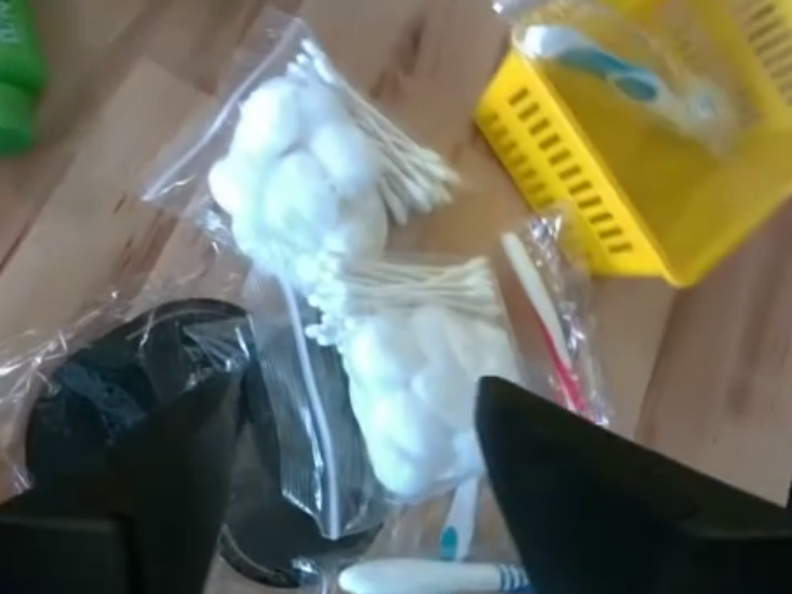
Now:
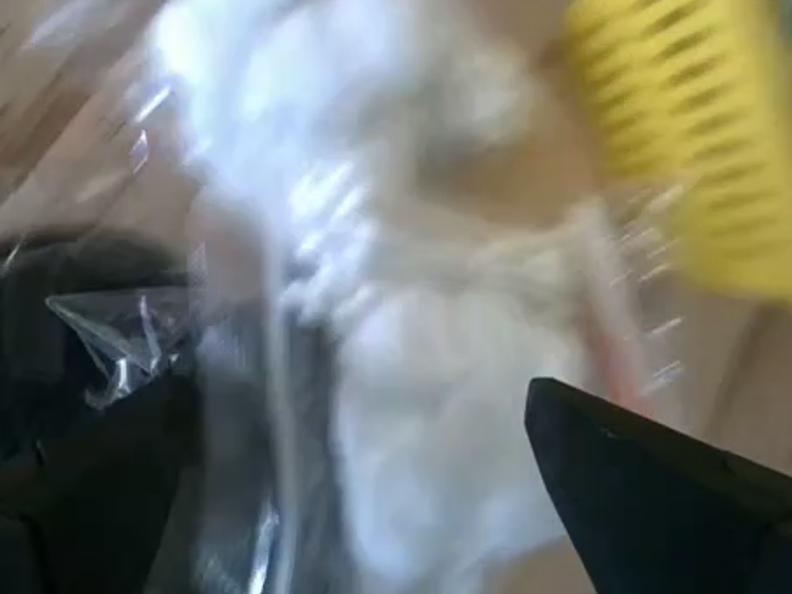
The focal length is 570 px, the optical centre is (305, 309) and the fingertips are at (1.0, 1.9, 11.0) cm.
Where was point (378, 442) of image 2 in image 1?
[376, 409]
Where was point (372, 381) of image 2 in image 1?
[363, 374]
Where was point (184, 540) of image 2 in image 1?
[271, 474]
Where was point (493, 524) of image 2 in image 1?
[462, 450]
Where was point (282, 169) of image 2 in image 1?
[292, 254]
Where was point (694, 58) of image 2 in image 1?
[546, 135]
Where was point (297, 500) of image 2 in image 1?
[331, 446]
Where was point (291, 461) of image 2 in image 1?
[324, 423]
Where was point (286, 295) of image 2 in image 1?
[306, 331]
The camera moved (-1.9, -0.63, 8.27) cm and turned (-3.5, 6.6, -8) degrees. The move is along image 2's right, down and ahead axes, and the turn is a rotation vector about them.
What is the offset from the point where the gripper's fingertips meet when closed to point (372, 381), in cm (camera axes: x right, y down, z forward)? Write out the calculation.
Same point in image 1: (363, 374)
Lens distortion: small
With the camera's turn undone = (363, 374) rotated by (3.5, -6.6, 8) degrees = (290, 342)
Parallax in x = 290 - 372 = -82 px
Pixels from centre = 290 - 305 = -15 px
Depth = (focal length * move right - pixels from centre * move ahead) / parallax = (570 * (-1.9) - (-15) * 8.27) / (-82) = (-1083 - (-124.05)) / (-82) = -958.95 / (-82) = 11.7 cm
Right of the camera = (x - centre x) * depth / focal length = (372 - 305) * 11.7 / 570 = 1.4 cm
Down from the camera = (y - centre y) * depth / focal length = (381 - 309) * 11.7 / 570 = 1.5 cm
Offset = (right, down, depth) - fingertips = (1.4, 1.5, 11.7) - (1.0, 1.9, 11.0) = (0.4, -0.4, 0.7) cm
Is that point where the fingertips would close? maybe
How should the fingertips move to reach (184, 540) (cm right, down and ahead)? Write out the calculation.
Same point in image 1: (271, 474)
Lens distortion: small
With the camera's turn undone = (271, 474) rotated by (3.5, -6.6, 8) degrees = (185, 428)
Parallax in y = 428 - 540 = -112 px
Pixels from centre = 428 - 309 = 119 px
Depth = (focal length * move down - pixels from centre * move ahead) / parallax = (570 * (-0.63) - 119 * 8.27) / (-112) = (-359.1 - 984.13) / (-112) = -1343.23 / (-112) = 12.0 cm
Right of the camera = (x - centre x) * depth / focal length = (184 - 305) * 12.0 / 570 = -2.5 cm
Down from the camera = (y - centre y) * depth / focal length = (540 - 309) * 12.0 / 570 = 4.9 cm
Offset = (right, down, depth) - fingertips = (-2.5, 4.9, 12.0) - (1.0, 1.9, 11.0) = (-3.5, 3.0, 1.0) cm
Is that point where the fingertips would close? no
